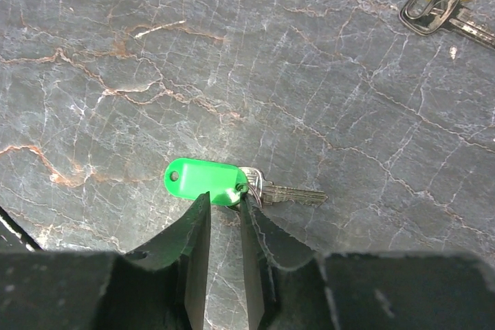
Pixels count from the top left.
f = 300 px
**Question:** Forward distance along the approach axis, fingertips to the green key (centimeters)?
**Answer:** 1.5 centimeters

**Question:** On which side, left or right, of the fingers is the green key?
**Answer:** Left

